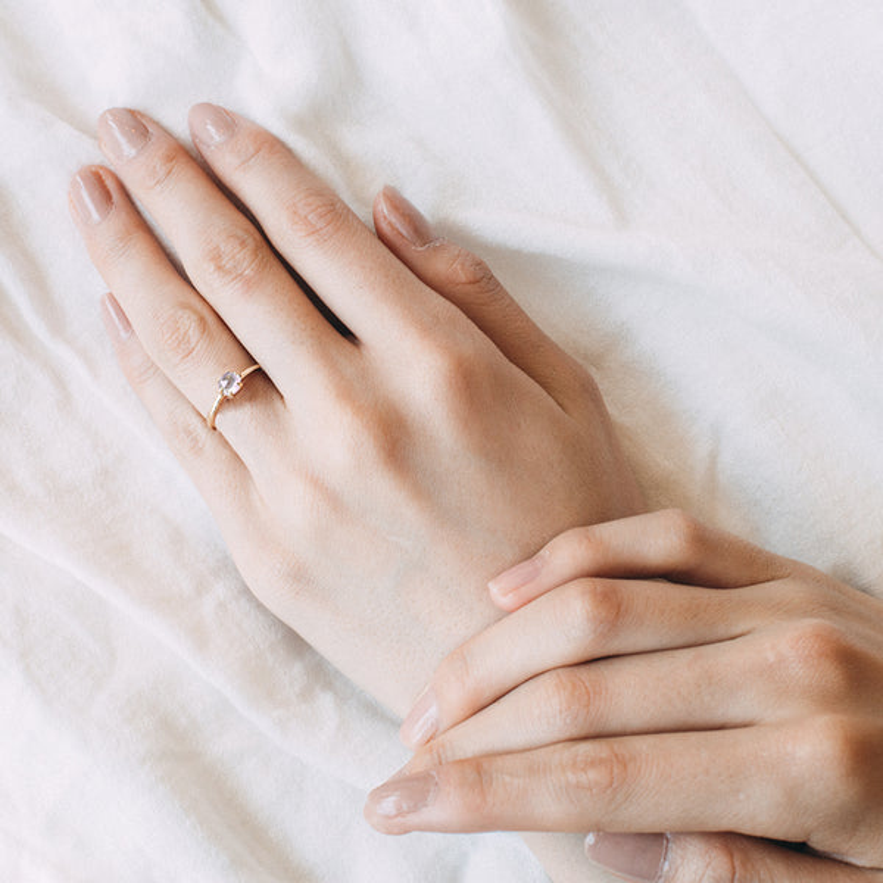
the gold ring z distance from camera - 361 millimetres
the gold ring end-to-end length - 18 millimetres
